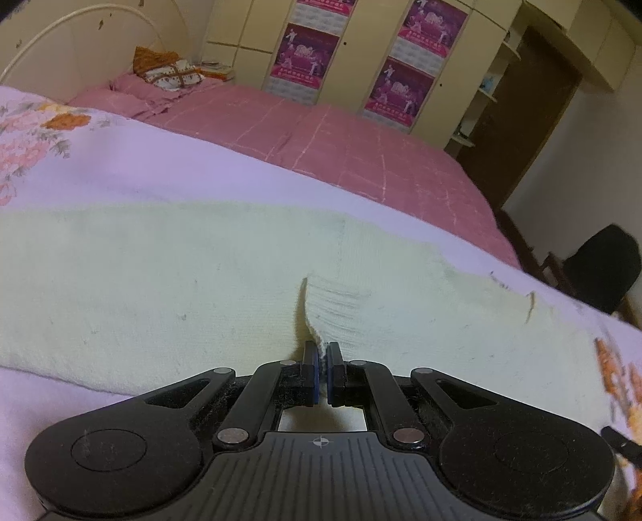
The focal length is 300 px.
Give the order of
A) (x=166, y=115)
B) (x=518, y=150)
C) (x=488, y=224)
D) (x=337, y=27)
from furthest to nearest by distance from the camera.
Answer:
(x=518, y=150), (x=337, y=27), (x=488, y=224), (x=166, y=115)

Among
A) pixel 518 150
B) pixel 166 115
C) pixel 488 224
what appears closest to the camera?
pixel 166 115

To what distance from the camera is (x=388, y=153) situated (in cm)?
120.3

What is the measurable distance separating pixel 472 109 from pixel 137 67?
2512mm

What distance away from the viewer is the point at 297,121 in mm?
1214

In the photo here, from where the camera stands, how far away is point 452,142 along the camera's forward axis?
91.11 inches

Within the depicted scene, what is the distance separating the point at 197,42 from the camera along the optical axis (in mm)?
1451

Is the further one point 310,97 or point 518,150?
point 518,150

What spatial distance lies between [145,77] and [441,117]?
196.4cm

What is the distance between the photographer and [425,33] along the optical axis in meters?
1.445

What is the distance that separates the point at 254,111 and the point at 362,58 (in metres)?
1.058

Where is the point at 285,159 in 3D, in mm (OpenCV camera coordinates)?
(-109, -363, 862)

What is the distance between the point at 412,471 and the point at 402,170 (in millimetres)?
1203

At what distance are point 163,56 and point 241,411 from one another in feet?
5.671

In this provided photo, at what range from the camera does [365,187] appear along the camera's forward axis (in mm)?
890

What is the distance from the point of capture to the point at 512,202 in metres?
2.703

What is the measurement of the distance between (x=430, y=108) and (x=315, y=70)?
870mm

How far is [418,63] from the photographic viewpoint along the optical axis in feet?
5.312

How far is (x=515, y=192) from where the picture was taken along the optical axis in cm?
264.9

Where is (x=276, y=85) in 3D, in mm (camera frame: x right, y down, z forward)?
(-320, -1375, 1813)

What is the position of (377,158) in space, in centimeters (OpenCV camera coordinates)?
(22.1, -47.4, 110.7)

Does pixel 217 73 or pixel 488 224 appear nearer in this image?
pixel 488 224

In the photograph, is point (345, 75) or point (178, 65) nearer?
point (178, 65)
